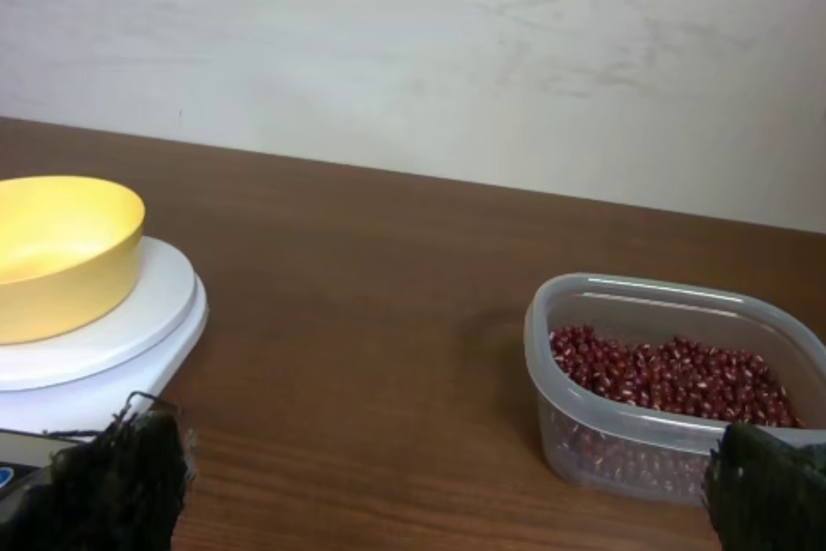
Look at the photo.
**Question:** Tell the distance of the fingers tips to the bowl at (626, 449). Roughly is fine.
**Answer:** 194 mm

**Question:** Determine how far the end effector tips are from the yellow scoop at (23, 242). Roughly is fine.
**Answer:** 363 mm

